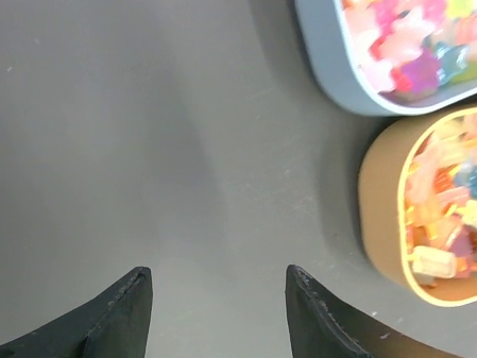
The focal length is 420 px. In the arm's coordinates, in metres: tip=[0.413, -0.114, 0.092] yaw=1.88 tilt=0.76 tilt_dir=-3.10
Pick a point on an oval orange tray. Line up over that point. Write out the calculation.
Oval orange tray: pixel (377, 218)
Spot straight below the gripper: (184, 241)
Error right in the picture ≈ 0.097 m
Error up in the picture ≈ 0.012 m
Picture right, in the arm's axes = (cos(yaw), sin(yaw)) = (cos(1.88), sin(1.88)) = (-0.304, 0.953)
Picture up, in the arm's axes = (-sin(yaw), cos(yaw)) = (-0.953, -0.304)
Move = error right * picture right + error up * picture up = 0.097 * (-0.304, 0.953) + 0.012 * (-0.953, -0.304) = (-0.041, 0.089) m
New position = tip + move = (0.413, -0.114) + (-0.041, 0.089) = (0.372, -0.025) m
Distance to move = sqrt((-0.041)^2 + 0.089^2) = 0.098 m
Lined up already (within 0.02 m)? 0.098 >= 0.02, so no
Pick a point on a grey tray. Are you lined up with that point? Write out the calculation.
Grey tray: pixel (318, 54)
Spot straight below the gripper: (184, 241)
Error right in the picture ≈ 0.062 m
Error up in the picture ≈ 0.092 m
Picture right, in the arm's axes = (cos(yaw), sin(yaw)) = (cos(1.88), sin(1.88)) = (-0.304, 0.953)
Picture up, in the arm's axes = (-sin(yaw), cos(yaw)) = (-0.953, -0.304)
Move = error right * picture right + error up * picture up = 0.062 * (-0.304, 0.953) + 0.092 * (-0.953, -0.304) = (-0.107, 0.031) m
New position = tip + move = (0.413, -0.114) + (-0.107, 0.031) = (0.306, -0.083) m
Distance to move = sqrt((-0.107)^2 + 0.031^2) = 0.111 m
Lined up (within 0.02 m)? 0.111 >= 0.02, so no
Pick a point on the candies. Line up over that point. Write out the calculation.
Candies: pixel (475, 207)
Spot straight below the gripper: (184, 241)
Error right in the picture ≈ 0.167 m
Error up in the picture ≈ 0.015 m
Picture right, in the arm's axes = (cos(yaw), sin(yaw)) = (cos(1.88), sin(1.88)) = (-0.304, 0.953)
Picture up, in the arm's axes = (-sin(yaw), cos(yaw)) = (-0.953, -0.304)
Move = error right * picture right + error up * picture up = 0.167 * (-0.304, 0.953) + 0.015 * (-0.953, -0.304) = (-0.065, 0.155) m
New position = tip + move = (0.413, -0.114) + (-0.065, 0.155) = (0.348, 0.041) m
Distance to move = sqrt((-0.065)^2 + 0.155^2) = 0.168 m
Lined up already (within 0.02 m)? 0.168 >= 0.02, so no
